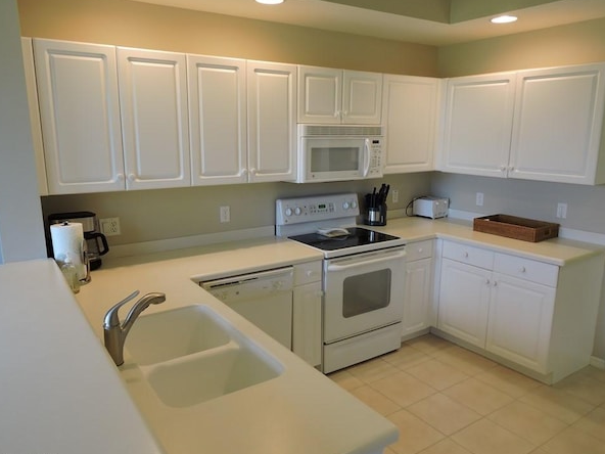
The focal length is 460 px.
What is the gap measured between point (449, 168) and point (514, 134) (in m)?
0.61

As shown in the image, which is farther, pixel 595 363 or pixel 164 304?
pixel 595 363

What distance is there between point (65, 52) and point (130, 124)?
1.42 feet

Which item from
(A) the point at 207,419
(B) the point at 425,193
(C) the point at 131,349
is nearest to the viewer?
(A) the point at 207,419

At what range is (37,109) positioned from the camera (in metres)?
2.18

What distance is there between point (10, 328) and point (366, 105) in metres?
2.72

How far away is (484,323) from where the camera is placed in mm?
3289

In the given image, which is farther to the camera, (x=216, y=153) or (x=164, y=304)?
(x=216, y=153)

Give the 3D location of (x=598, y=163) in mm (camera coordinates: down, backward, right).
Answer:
(-396, -2824, 1838)

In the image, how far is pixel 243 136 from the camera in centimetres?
283

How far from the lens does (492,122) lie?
3.38m

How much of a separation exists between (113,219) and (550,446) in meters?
2.78

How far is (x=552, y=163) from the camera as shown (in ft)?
9.96

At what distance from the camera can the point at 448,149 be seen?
373 cm

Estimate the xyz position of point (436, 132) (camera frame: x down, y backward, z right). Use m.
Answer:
(-0.78, -3.78, 1.11)

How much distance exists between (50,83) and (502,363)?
3.31m

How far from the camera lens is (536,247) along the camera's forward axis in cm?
305

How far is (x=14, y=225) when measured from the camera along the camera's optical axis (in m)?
2.03

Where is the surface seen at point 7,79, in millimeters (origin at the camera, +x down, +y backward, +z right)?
(-621, -1929, -1240)

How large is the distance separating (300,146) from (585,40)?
205 centimetres

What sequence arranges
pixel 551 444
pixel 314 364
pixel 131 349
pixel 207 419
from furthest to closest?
pixel 314 364, pixel 551 444, pixel 131 349, pixel 207 419

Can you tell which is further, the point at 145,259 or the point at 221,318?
the point at 145,259

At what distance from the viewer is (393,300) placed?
3.33m
